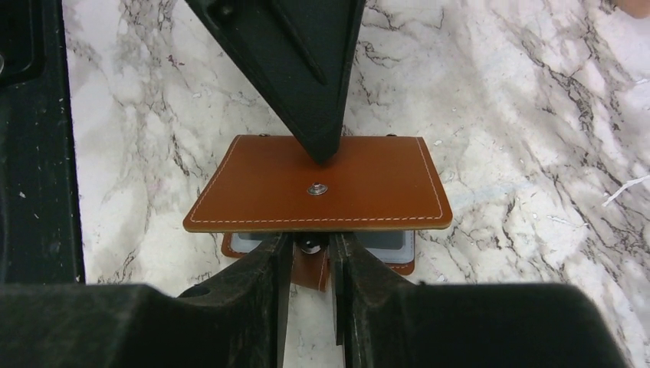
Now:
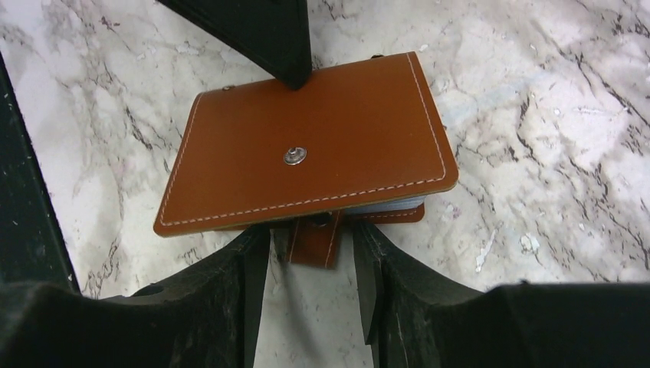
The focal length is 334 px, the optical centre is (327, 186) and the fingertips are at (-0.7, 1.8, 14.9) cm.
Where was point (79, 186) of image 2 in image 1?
[110, 195]
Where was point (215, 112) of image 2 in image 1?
[251, 151]
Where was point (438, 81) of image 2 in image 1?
[446, 172]
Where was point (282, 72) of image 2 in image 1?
[318, 133]
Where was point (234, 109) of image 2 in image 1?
[267, 151]
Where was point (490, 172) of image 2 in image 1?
[477, 253]
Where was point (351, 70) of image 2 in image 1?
[371, 140]
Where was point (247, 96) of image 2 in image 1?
[281, 144]
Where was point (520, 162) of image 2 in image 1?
[502, 250]
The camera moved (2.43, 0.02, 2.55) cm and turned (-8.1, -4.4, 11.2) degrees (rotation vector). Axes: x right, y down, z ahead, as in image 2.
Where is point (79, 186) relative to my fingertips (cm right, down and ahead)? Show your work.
In image 1: (110, 195)
Lens distortion: small
Corrected for the turn = (110, 195) rotated by (8.1, 4.4, -11.2) degrees = (146, 186)
Parallax in x = 146 - 79 = 67 px
Pixels from centre = 146 - 327 = -181 px
Depth = (focal length * move right - pixels from centre * move ahead) / parallax = (334 * 2.43 - (-181) * 2.55) / 67 = (811.62 - (-461.55)) / 67 = 1273.17 / 67 = 19.0 cm
Right of the camera: about -14.3 cm
Down from the camera: about 0.0 cm
Offset = (right, down, depth) - fingertips = (-14.3, 0.0, 19.0) - (-0.7, 1.8, 14.9) = (-13.6, -1.8, 4.1) cm
If I closed now, would that point be between the fingertips? no
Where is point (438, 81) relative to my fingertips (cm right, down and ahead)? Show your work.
In image 1: (446, 172)
Lens distortion: small
Corrected for the turn = (446, 172) rotated by (8.1, 4.4, -11.2) degrees = (469, 96)
Parallax in x = 469 - 438 = 31 px
Pixels from centre = 469 - 327 = 142 px
Depth = (focal length * move right - pixels from centre * move ahead) / parallax = (334 * 2.43 - 142 * 2.55) / 31 = (811.62 - 362.1) / 31 = 449.52 / 31 = 14.5 cm
Right of the camera = (x - centre x) * depth / focal length = (438 - 327) * 14.5 / 334 = 4.8 cm
Down from the camera = (y - centre y) * depth / focal length = (81 - 186) * 14.5 / 334 = -4.6 cm
Offset = (right, down, depth) - fingertips = (4.8, -4.6, 14.5) - (-0.7, 1.8, 14.9) = (5.5, -6.4, -0.4) cm
If I closed now, would that point be between the fingertips? no
